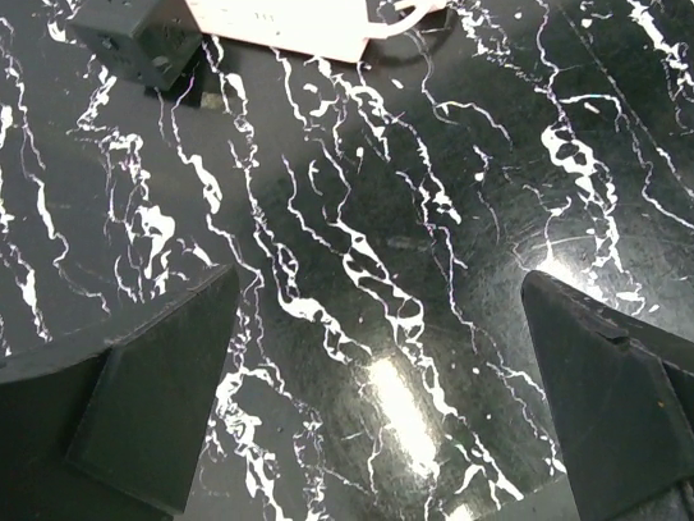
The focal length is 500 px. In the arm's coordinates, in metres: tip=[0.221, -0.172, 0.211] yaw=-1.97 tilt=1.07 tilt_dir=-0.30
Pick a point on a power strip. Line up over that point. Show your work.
Power strip: at (313, 21)
Going straight down, the gripper lands at: (437, 304)
Error right in the image ≈ -0.084 m
Error up in the image ≈ 0.200 m
Image right, in the arm's axes = (cos(yaw), sin(yaw)) = (cos(-1.97), sin(-1.97)) = (-0.389, -0.921)
Image up, in the arm's axes = (-sin(yaw), cos(yaw)) = (0.921, -0.389)
Move = error right * image right + error up * image up = -0.084 * (-0.389, -0.921) + 0.200 * (0.921, -0.389) = (0.217, 0.000) m
Goal = tip + move = (0.221, -0.172) + (0.217, 0.000) = (0.438, -0.172) m
Length of the move = sqrt(0.217^2 + 0.000^2) = 0.217 m
Lined up to begin with (within 0.02 m)? 0.217 >= 0.02, so no
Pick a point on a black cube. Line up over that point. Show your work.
Black cube: at (134, 22)
Going straight down, the gripper lands at: (437, 304)
Error right in the image ≈ -0.207 m
Error up in the image ≈ 0.193 m
Image right, in the arm's axes = (cos(yaw), sin(yaw)) = (cos(-1.97), sin(-1.97)) = (-0.389, -0.921)
Image up, in the arm's axes = (-sin(yaw), cos(yaw)) = (0.921, -0.389)
Move = error right * image right + error up * image up = -0.207 * (-0.389, -0.921) + 0.193 * (0.921, -0.389) = (0.258, 0.116) m
Goal = tip + move = (0.221, -0.172) + (0.258, 0.116) = (0.479, -0.056) m
Length of the move = sqrt(0.258^2 + 0.116^2) = 0.283 m
Lined up to begin with (within 0.02 m)? 0.283 >= 0.02, so no
